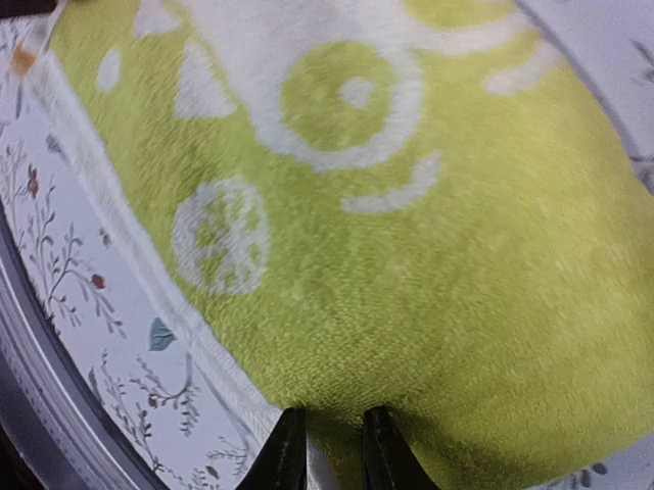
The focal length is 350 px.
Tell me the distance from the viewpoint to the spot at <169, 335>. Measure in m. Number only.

0.120

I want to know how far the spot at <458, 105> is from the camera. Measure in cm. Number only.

6.9

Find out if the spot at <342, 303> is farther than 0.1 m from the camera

no

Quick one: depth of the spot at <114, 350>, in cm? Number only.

13.8

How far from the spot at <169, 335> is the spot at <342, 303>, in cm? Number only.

7.6

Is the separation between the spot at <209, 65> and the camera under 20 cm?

yes

